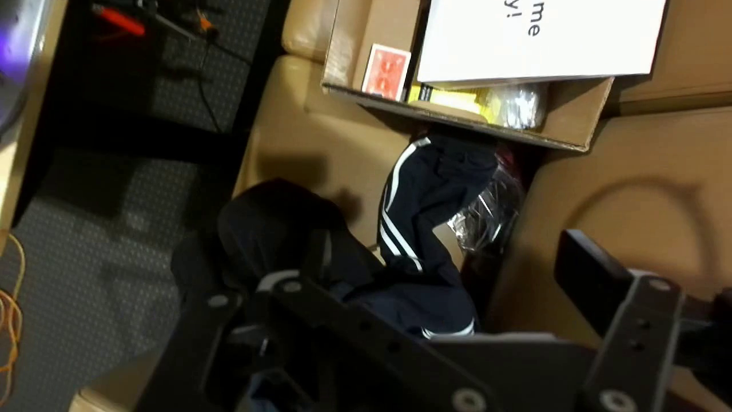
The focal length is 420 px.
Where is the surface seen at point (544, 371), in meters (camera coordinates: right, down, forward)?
(0.036, 0.034, 0.087)

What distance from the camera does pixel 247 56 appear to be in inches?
50.09

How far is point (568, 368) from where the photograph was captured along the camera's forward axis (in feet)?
0.289

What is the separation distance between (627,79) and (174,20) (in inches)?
51.85

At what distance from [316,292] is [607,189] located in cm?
43.1

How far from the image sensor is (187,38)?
1.317m

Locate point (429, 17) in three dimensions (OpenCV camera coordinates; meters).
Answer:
(0.091, -0.283, 0.627)

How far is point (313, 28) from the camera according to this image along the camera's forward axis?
2.505ft

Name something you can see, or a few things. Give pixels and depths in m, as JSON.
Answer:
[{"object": "clothes", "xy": [423, 301], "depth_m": 0.514}, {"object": "red-and-white pack", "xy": [386, 71], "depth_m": 0.707}, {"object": "seat", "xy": [337, 132], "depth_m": 0.749}]

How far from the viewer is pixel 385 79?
0.708 m

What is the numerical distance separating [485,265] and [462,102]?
0.263 meters

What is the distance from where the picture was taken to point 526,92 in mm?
598

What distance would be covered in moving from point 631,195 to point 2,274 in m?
1.925

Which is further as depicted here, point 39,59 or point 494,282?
point 494,282

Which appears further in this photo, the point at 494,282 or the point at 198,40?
the point at 198,40

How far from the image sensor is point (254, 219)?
60.0 cm

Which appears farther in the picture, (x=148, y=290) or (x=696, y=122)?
(x=148, y=290)
